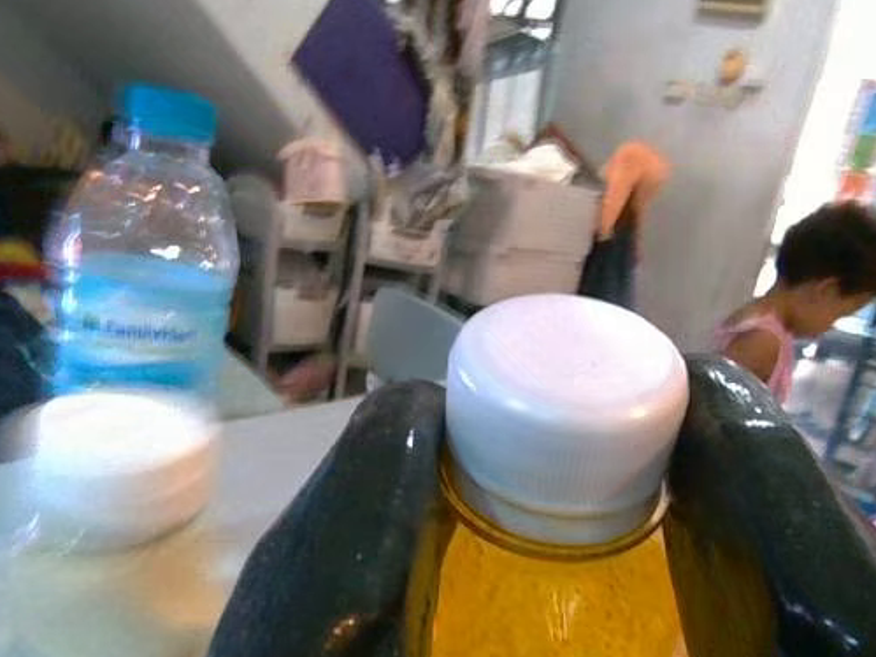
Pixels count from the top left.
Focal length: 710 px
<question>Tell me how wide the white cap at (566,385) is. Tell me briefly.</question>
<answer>Probably around 26 mm.</answer>
